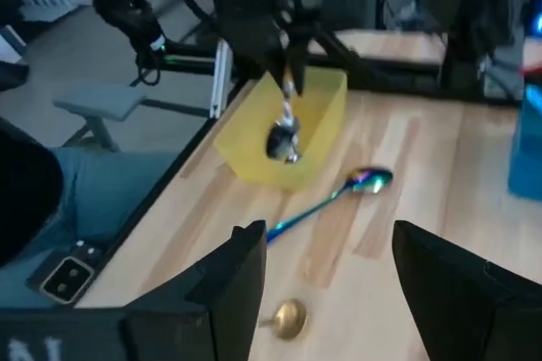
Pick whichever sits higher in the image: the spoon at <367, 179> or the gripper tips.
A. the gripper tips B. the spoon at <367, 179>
B. the spoon at <367, 179>
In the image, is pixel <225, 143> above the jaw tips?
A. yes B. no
A. yes
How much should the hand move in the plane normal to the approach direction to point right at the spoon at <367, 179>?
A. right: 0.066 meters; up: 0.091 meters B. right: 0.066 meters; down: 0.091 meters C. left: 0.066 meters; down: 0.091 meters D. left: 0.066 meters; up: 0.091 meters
B. right: 0.066 meters; down: 0.091 meters
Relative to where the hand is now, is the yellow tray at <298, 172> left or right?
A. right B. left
B. left
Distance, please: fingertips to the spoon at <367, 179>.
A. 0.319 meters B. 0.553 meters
A. 0.319 meters
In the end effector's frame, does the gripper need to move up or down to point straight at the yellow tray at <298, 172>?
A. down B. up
A. down
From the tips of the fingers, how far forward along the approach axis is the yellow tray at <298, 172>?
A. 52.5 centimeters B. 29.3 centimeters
B. 29.3 centimeters
